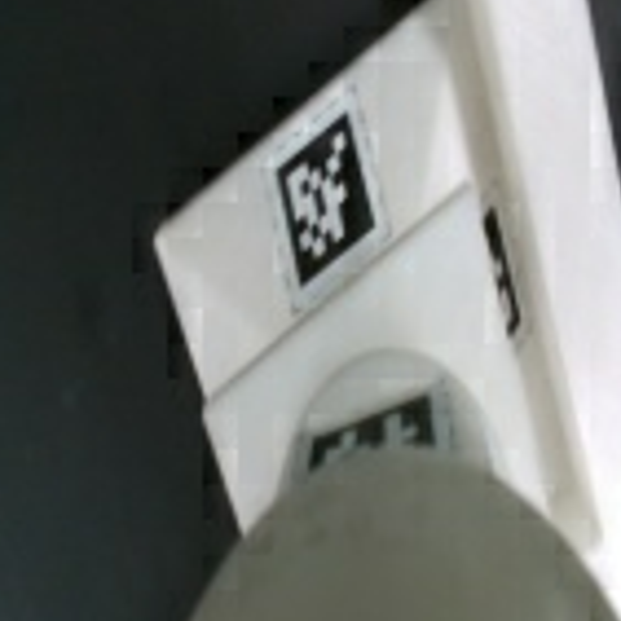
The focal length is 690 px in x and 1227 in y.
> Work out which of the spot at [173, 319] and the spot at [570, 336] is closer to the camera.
the spot at [570, 336]
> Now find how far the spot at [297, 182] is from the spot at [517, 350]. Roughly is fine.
63 mm
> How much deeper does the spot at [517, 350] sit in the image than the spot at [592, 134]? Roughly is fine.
26 mm
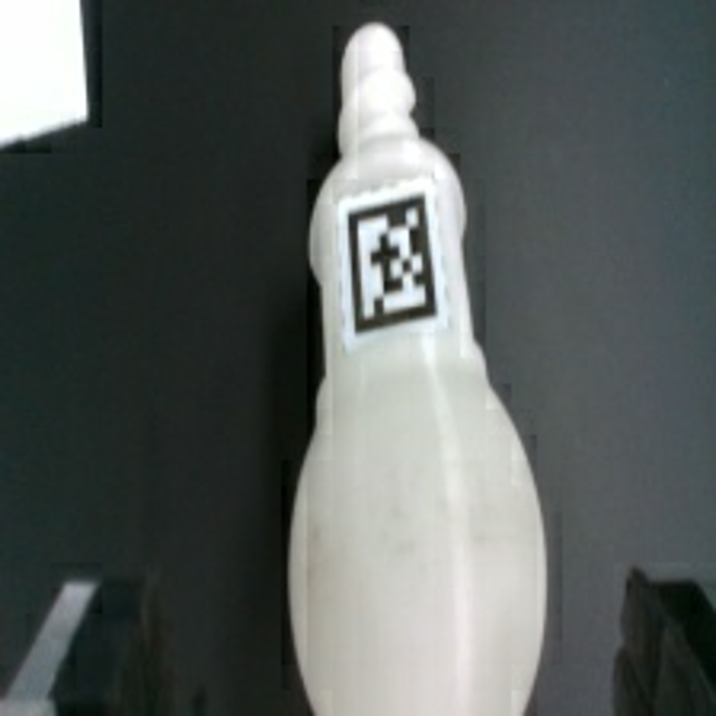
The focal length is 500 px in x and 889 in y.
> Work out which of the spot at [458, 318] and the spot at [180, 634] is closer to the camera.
the spot at [458, 318]
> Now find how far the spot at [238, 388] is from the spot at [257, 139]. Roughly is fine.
49 mm
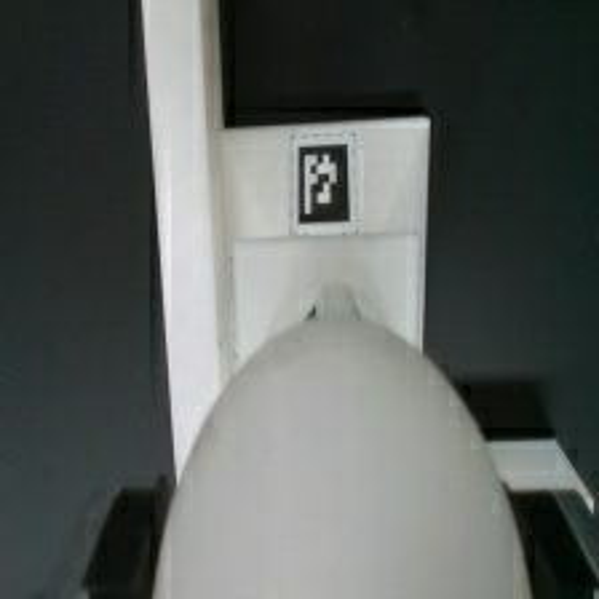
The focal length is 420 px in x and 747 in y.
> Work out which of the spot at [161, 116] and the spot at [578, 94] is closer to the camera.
the spot at [161, 116]
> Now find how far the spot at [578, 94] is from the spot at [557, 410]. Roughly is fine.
79 mm
